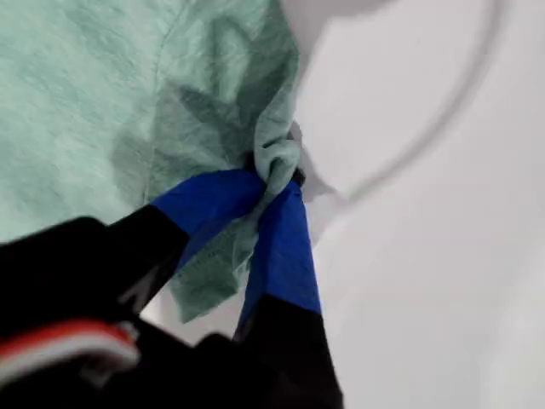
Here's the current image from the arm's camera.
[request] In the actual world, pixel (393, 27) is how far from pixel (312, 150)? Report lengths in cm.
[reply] Approx. 5.2 centimeters
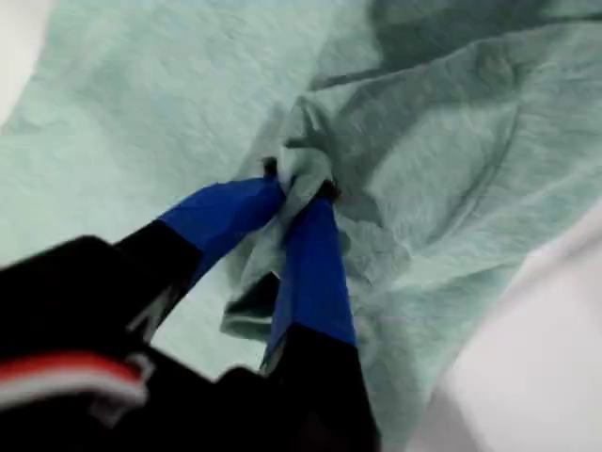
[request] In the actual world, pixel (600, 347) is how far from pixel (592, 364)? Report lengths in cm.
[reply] Approx. 0.7 centimeters
